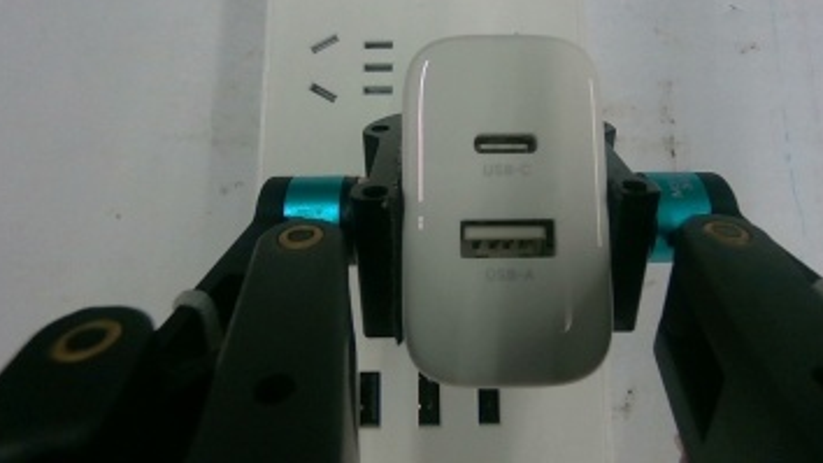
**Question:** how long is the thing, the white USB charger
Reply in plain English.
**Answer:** It comes to about 6.0 cm.

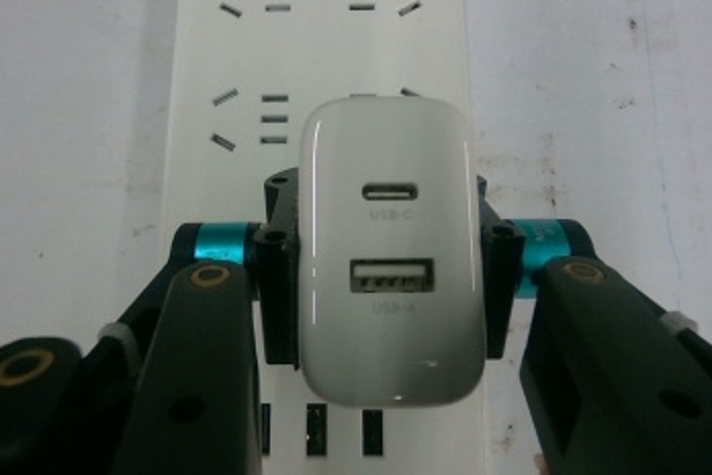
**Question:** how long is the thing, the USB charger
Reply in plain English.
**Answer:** It comes to about 5.9 cm.

